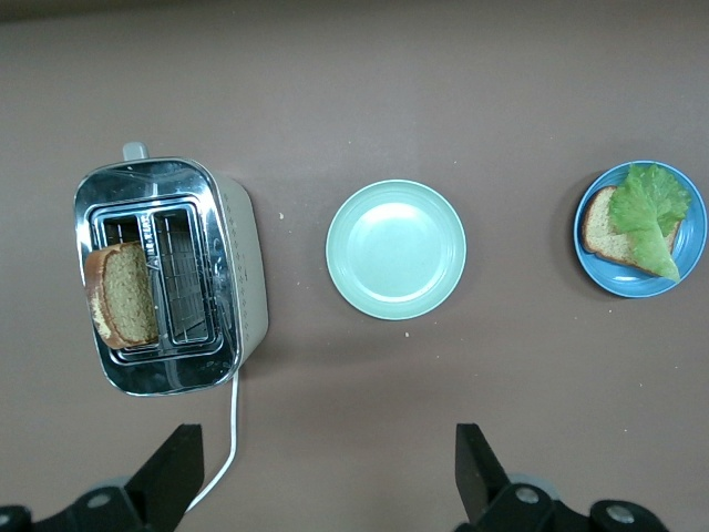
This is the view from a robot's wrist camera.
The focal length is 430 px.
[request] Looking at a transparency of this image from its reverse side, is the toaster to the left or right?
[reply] right
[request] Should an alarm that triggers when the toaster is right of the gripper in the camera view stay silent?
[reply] yes
